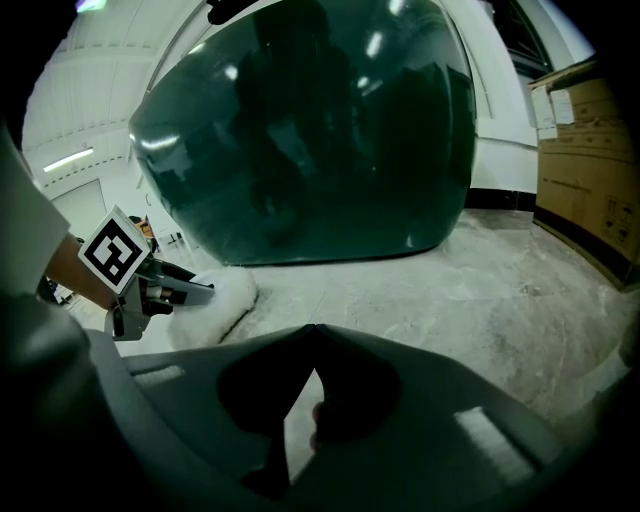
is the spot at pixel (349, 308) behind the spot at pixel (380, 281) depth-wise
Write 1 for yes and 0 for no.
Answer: 0
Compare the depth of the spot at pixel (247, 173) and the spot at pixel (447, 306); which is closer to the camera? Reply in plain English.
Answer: the spot at pixel (447, 306)
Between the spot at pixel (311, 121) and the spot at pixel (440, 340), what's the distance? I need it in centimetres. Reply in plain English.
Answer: Somewhere around 30.7 centimeters.
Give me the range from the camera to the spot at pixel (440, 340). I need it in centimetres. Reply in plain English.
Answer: I'd say 12.7 centimeters.
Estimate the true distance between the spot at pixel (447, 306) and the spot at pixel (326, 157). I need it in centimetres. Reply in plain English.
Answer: Close to 26.5 centimeters.
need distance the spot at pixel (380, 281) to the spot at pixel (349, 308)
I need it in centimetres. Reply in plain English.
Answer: Roughly 7.9 centimeters in a straight line.
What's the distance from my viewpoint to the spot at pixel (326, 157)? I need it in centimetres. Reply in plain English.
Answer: Somewhere near 19.2 centimeters.
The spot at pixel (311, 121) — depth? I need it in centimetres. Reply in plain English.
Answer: About 16.2 centimeters.
